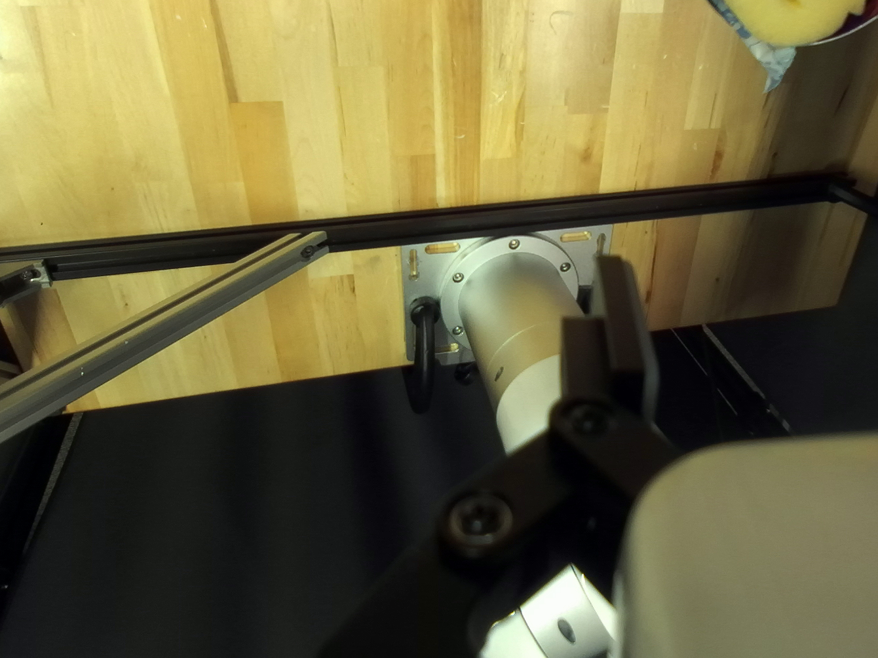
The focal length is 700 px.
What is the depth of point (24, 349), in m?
0.53
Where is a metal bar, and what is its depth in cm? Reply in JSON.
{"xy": [84, 258], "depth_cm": 49.2}
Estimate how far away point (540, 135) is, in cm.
55.5
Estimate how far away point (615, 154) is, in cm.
58.5
